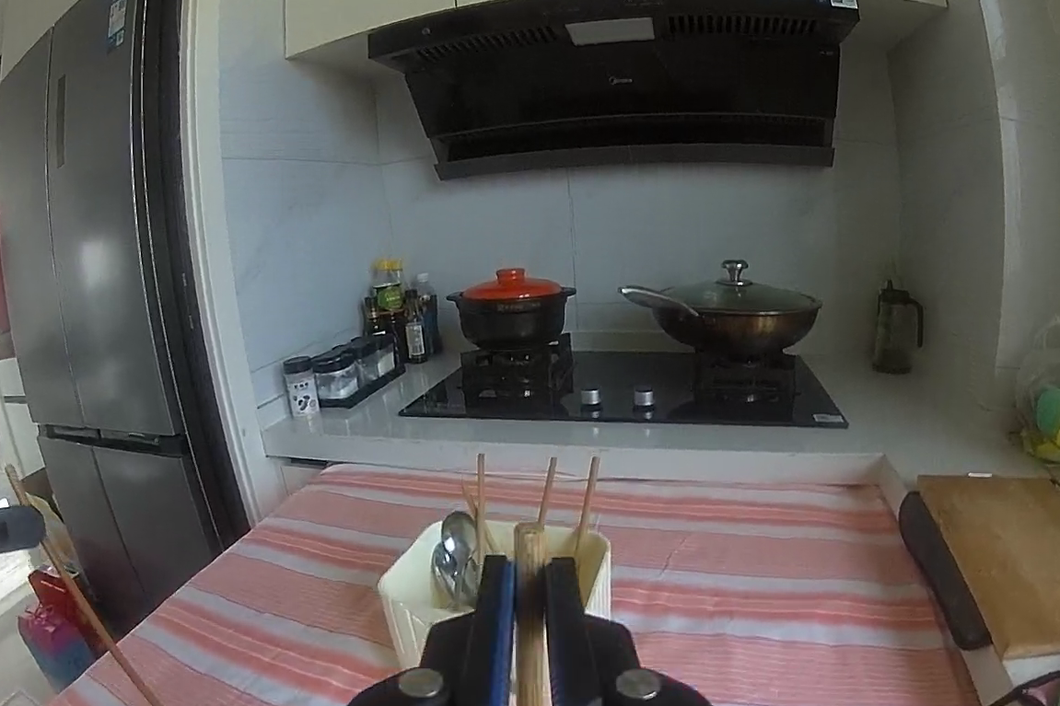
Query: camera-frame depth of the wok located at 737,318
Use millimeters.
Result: about 850 mm
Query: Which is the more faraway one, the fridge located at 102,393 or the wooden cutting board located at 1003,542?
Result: the fridge
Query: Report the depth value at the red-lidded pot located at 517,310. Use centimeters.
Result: about 101.8 cm
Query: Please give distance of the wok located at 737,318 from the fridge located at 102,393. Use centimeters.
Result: about 131.0 cm
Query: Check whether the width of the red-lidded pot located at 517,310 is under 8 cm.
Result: no
